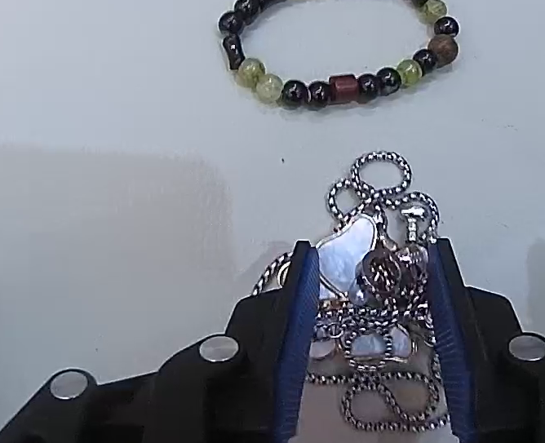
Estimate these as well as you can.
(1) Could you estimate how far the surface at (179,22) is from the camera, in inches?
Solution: 6 in
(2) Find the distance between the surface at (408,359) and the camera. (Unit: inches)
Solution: 5 in
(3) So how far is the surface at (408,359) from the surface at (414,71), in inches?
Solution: 3 in
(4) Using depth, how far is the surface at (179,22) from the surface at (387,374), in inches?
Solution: 5 in
